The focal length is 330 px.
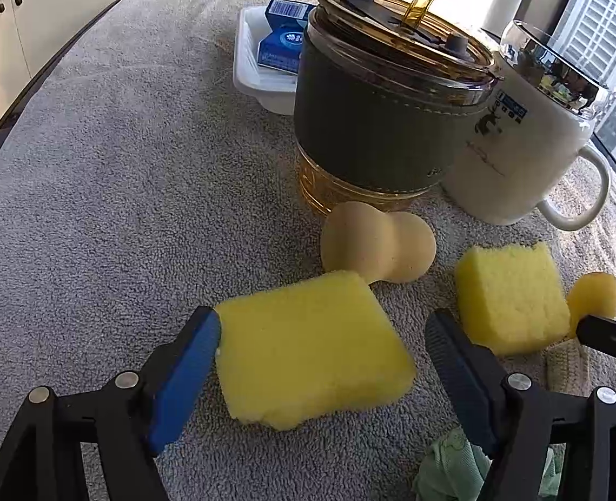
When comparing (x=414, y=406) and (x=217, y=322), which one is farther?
(x=414, y=406)

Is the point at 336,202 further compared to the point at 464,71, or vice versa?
the point at 336,202

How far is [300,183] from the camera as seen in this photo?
19.6 cm

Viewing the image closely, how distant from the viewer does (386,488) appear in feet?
0.373

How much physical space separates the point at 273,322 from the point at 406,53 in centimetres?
10.7

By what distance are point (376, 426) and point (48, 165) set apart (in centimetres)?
25.5

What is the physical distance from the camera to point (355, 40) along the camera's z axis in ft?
0.326

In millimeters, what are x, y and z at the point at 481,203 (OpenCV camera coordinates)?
(112, -29, 194)

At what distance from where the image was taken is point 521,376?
7.0 cm

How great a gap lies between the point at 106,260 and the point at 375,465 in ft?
0.530

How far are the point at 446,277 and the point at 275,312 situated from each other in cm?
10.2

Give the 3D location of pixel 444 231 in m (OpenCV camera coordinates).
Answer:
(0.083, -0.011, 0.192)

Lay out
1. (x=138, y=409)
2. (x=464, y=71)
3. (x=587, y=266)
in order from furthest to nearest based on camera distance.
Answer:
(x=587, y=266)
(x=464, y=71)
(x=138, y=409)

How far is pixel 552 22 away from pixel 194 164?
34.77 inches

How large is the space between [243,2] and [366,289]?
0.445 m

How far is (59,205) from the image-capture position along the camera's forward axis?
0.163m

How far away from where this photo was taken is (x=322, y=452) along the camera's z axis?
12.1cm

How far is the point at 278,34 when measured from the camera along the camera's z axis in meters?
0.251

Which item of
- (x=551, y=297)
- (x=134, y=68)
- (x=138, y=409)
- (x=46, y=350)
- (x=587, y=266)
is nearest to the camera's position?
(x=138, y=409)

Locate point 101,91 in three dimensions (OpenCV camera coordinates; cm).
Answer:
(-18.1, -13.4, 22.5)

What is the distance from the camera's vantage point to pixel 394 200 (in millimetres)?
153

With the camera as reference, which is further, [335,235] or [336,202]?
[336,202]

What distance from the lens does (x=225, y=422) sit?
122mm
